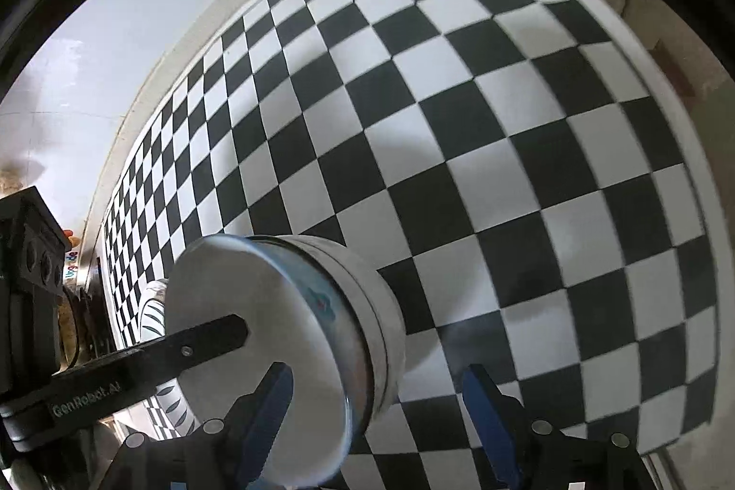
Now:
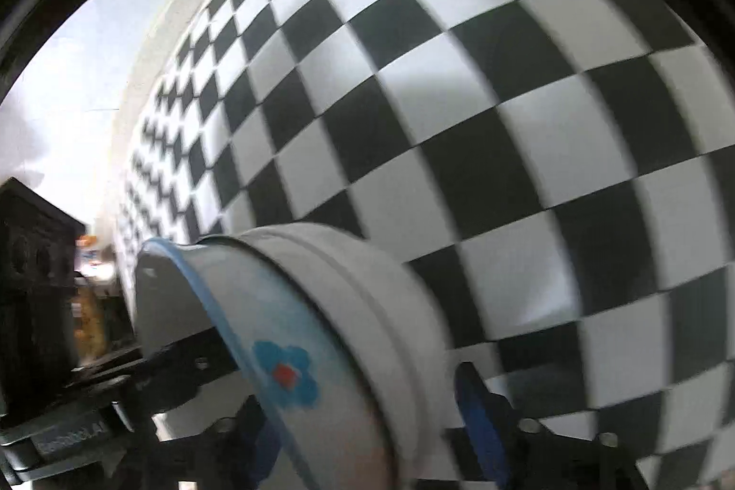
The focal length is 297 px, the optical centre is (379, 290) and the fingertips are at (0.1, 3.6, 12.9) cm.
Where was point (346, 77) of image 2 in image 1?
[342, 130]
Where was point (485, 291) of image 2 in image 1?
[431, 291]
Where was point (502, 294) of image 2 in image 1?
[444, 293]
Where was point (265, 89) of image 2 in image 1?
[274, 128]
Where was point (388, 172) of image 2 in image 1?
[365, 204]
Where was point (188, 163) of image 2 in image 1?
[193, 179]
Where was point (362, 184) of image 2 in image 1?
[345, 212]
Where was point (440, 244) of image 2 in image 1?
[402, 257]
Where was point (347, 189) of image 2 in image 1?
[335, 215]
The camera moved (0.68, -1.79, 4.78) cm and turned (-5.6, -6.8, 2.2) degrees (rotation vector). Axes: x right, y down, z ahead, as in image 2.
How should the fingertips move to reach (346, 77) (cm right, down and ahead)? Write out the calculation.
In image 1: (342, 130)
Lens distortion: large, but it mostly cancels out here
With the camera's turn undone = (342, 130) rotated by (5.6, 6.8, -2.2) degrees = (369, 93)
Parallax in x = 369 - 346 = 23 px
Pixels from centre = 369 - 379 = -10 px
Depth = (focal length * move right - pixels from centre * move ahead) / parallax = (297 * 0.68 - (-10) * 4.78) / 23 = (201.96 - (-47.8)) / 23 = 249.76 / 23 = 10.9 cm
Right of the camera: about -1.5 cm
Down from the camera: about -9.7 cm
Offset = (right, down, depth) - fingertips = (-1.5, -9.7, 10.9) - (0.1, 3.6, 12.9) = (-1.6, -13.3, -2.0) cm
Would closing now pinch that exact spot? no
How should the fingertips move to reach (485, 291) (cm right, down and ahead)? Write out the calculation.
In image 1: (431, 291)
Lens distortion: small
With the camera's turn undone = (431, 291) rotated by (5.6, 6.8, -2.2) degrees = (468, 259)
Parallax in y = 259 - 291 = -32 px
Pixels from centre = 259 - 290 = -31 px
Depth = (focal length * move down - pixels from centre * move ahead) / parallax = (297 * (-1.79) - (-31) * 4.78) / (-32) = (-531.63 - (-148.18)) / (-32) = -383.45 / (-32) = 12.0 cm
Right of the camera: about 4.5 cm
Down from the camera: about 0.1 cm
Offset = (right, down, depth) - fingertips = (4.5, 0.1, 12.0) - (0.1, 3.6, 12.9) = (4.4, -3.5, -0.9) cm
Would closing now pinch that exact spot? no
